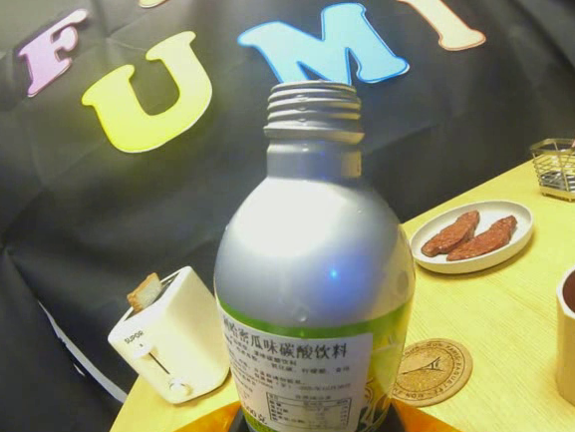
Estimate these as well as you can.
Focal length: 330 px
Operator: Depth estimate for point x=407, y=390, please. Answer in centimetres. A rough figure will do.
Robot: About 23 cm.
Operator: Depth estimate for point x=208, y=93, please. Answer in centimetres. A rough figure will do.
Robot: About 67 cm.
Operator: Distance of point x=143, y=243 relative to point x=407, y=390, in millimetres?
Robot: About 647 mm.
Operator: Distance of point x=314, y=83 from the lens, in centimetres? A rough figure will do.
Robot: About 8 cm.
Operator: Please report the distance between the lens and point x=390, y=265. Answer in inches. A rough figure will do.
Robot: About 3 in.
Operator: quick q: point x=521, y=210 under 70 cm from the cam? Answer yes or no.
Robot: Yes.
